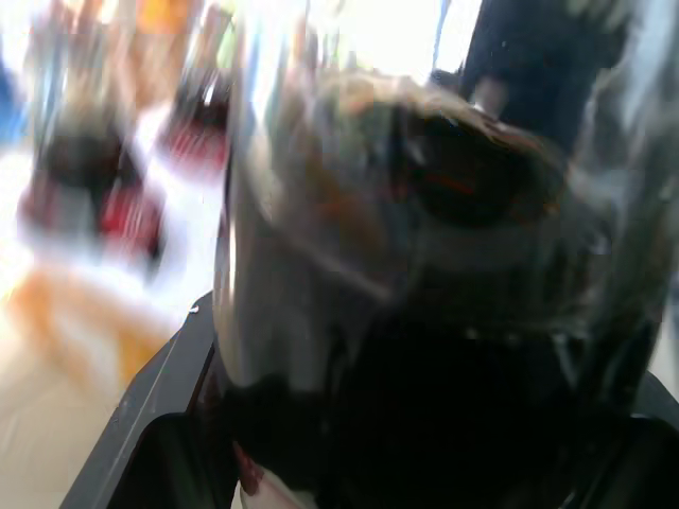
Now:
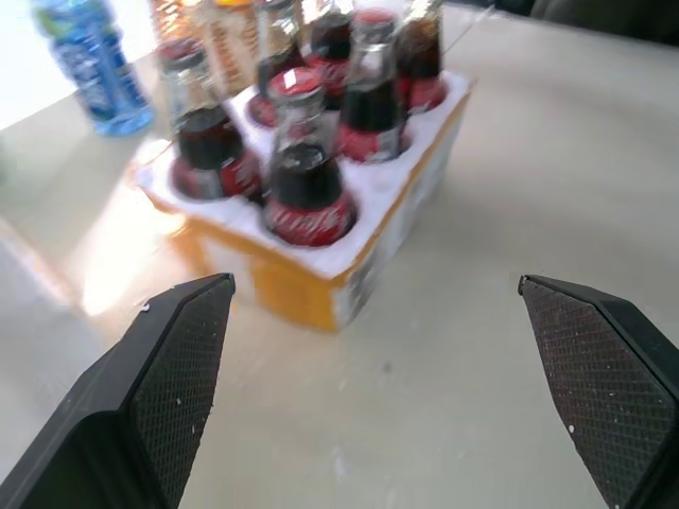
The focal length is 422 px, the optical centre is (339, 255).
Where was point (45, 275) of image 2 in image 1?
out of view
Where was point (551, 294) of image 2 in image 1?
on the gripper
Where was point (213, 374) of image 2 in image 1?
on the gripper
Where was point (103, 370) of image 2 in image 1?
on the gripper
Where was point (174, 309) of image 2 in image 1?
on the gripper
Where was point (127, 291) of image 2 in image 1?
out of view
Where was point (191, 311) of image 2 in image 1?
on the gripper
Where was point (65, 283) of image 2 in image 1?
out of view
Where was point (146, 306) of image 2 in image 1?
on the gripper
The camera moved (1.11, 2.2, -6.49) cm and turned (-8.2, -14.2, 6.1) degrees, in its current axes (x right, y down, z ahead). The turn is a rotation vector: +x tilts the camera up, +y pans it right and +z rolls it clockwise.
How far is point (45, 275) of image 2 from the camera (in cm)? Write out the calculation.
Same point in image 1: out of view, so can't triangulate
Depth ≈ 36.7 cm
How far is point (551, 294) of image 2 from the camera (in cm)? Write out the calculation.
Same point in image 1: it moves with the camera, so can't triangulate
Depth ≈ 8.9 cm
